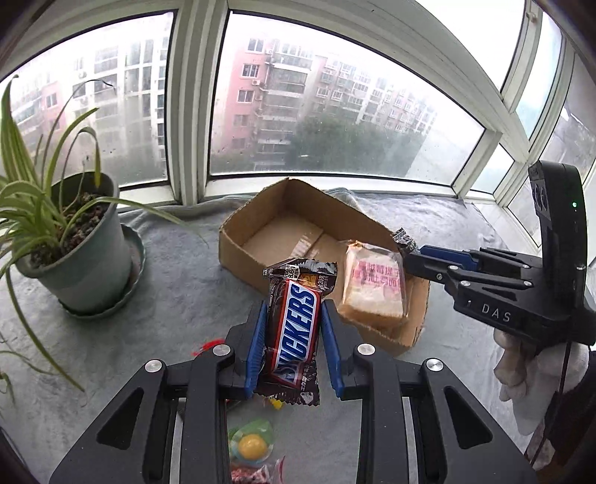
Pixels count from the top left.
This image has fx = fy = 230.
In this picture, how far from the camera is the surface at column 200, row 129 in centimetres? No need to be exact. 26 centimeters.
Pick the nearer of the surface at column 441, row 213 and the surface at column 372, row 322. The surface at column 372, row 322.
which is nearer, the surface at column 104, row 177 or the surface at column 325, row 276 The surface at column 325, row 276.
What is the depth value of the surface at column 341, row 98 in centimetres? No need to be exact. 34 centimeters.
How far apart, point to point, are the surface at column 341, row 98 and the surface at column 372, row 322 in centimetres? No need to be exact. 37 centimeters.
What's the camera depth reading for the surface at column 261, row 213 in centimetres? No need to be exact. 33 centimeters.
